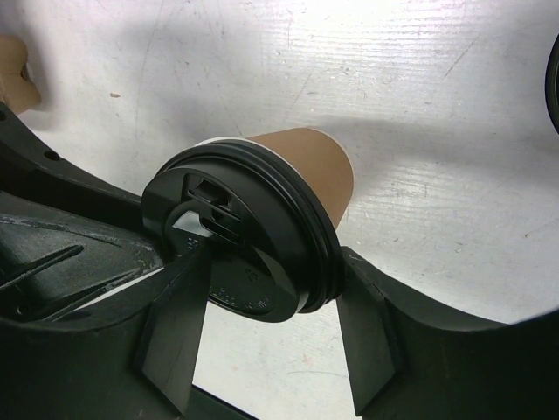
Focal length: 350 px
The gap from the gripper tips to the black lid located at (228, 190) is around forty-two millimetres.
